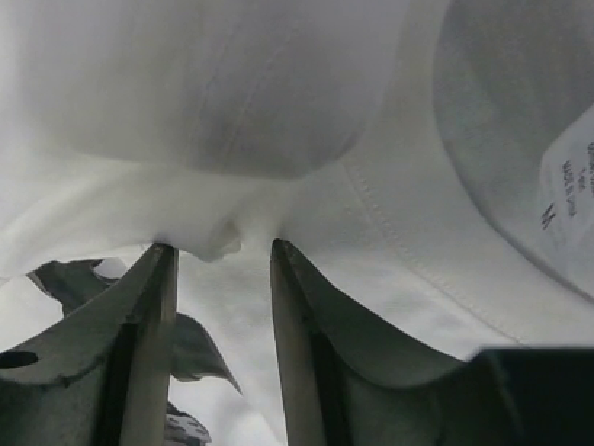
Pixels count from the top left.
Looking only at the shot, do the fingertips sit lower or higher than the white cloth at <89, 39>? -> lower
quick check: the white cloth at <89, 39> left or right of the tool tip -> left
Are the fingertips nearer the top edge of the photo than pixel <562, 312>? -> yes
